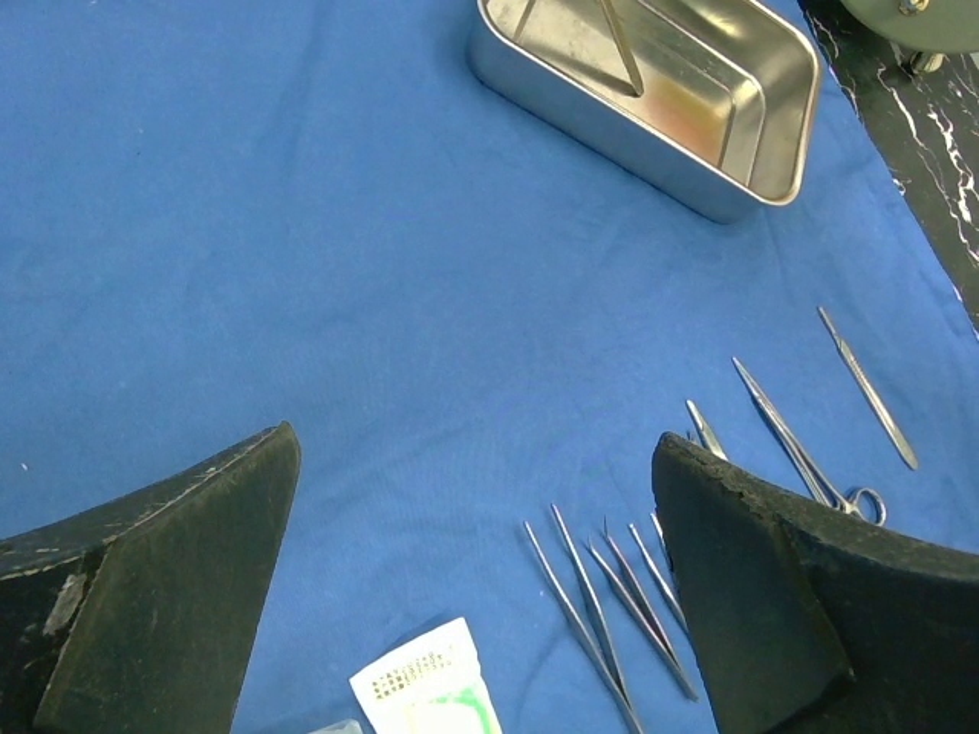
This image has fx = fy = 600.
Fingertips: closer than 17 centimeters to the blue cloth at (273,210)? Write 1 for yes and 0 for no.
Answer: 0
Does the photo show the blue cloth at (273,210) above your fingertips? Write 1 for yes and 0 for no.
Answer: 1
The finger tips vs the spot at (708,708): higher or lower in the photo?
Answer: higher
